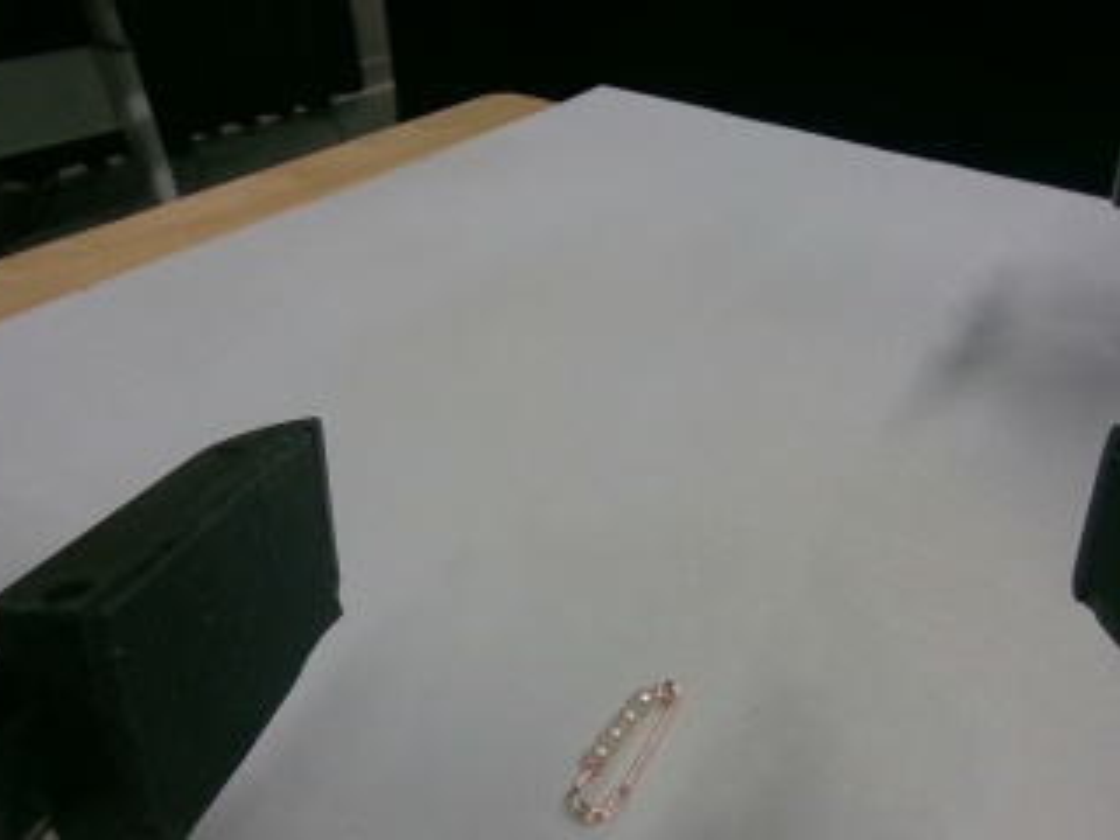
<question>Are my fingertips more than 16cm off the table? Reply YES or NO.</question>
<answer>NO</answer>
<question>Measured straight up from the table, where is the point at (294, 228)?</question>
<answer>approximately 0.0cm</answer>
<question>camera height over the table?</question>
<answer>approximately 16.7cm</answer>
